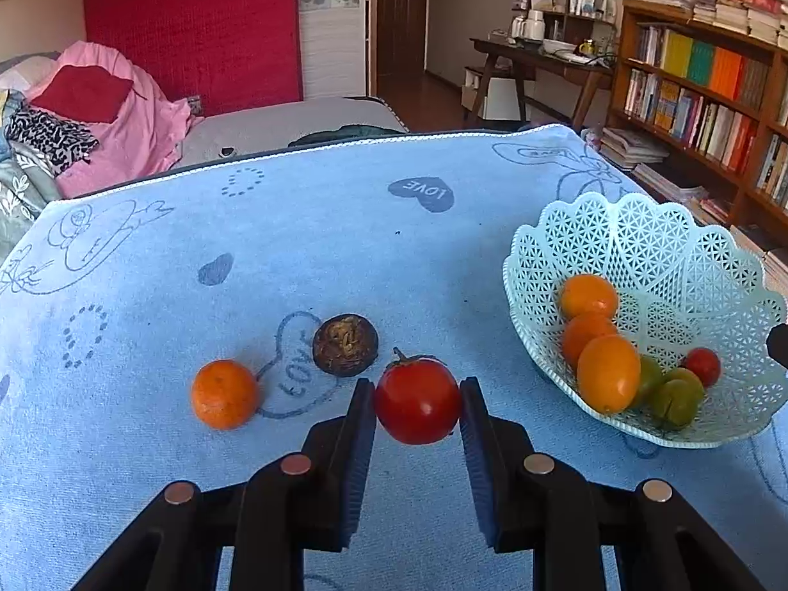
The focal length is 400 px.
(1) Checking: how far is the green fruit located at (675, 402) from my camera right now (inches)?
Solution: 6.8 inches
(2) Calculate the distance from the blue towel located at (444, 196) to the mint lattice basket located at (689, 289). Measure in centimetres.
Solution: 24.9 centimetres
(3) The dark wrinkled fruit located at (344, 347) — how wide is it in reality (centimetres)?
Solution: 3.9 centimetres
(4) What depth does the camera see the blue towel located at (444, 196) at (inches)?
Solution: 15.4 inches
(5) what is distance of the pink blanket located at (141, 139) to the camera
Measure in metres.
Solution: 1.213 metres
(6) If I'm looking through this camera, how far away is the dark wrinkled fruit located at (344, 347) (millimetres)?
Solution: 223 millimetres
